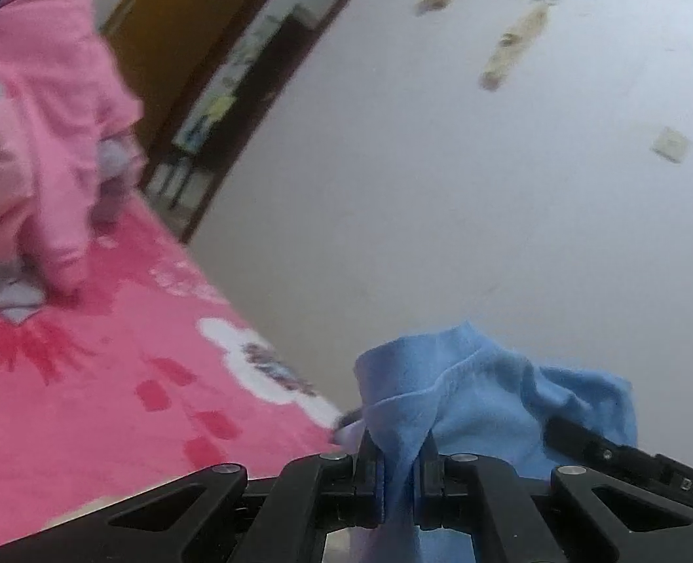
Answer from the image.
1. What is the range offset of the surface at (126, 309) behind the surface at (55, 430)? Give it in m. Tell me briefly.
By about 0.251 meters.
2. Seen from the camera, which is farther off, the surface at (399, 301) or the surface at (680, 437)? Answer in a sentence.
It's the surface at (399, 301).
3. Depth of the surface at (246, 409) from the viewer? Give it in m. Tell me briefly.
Approximately 0.564 meters.
